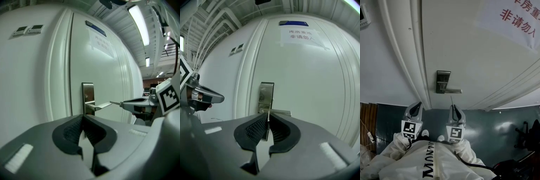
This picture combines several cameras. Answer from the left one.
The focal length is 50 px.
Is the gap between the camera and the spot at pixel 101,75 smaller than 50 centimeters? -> yes
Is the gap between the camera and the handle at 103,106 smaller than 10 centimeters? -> no
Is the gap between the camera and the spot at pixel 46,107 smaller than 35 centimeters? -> yes
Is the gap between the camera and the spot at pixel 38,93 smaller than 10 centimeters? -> no
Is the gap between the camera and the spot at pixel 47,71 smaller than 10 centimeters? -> no
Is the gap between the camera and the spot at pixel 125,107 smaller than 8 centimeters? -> no
